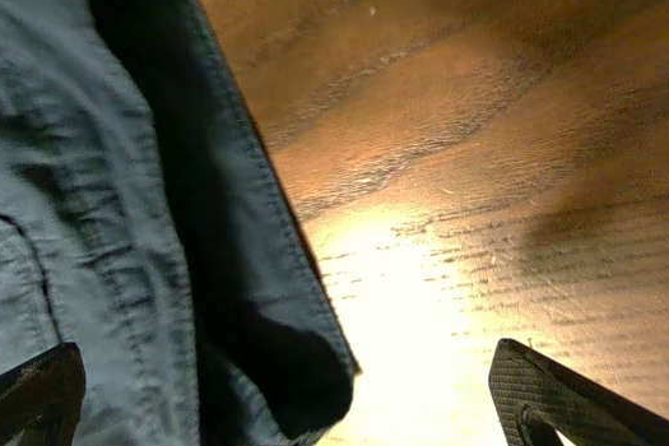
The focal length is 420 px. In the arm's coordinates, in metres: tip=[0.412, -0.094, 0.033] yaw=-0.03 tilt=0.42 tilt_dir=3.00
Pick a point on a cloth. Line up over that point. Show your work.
Cloth: pixel (88, 224)
Going straight down, the gripper lands at: (346, 276)
Offset right in the image ≈ -0.108 m
Offset up in the image ≈ 0.003 m
Image right, in the arm's axes = (cos(yaw), sin(yaw)) = (cos(-0.03), sin(-0.03)) = (1.000, -0.030)
Image up, in the arm's axes = (-sin(yaw), cos(yaw)) = (0.030, 1.000)
Move = offset right × image right + offset up × image up = -0.108 × (1.000, -0.030) + 0.003 × (0.030, 1.000) = (-0.108, 0.006) m
Target = tip + move = (0.412, -0.094) + (-0.108, 0.006) = (0.304, -0.088) m
Length of the move = √((-0.108)² + 0.006²) = 0.108 m
Lined up before moving (within 0.02 m)? 0.108 ≥ 0.02, so no
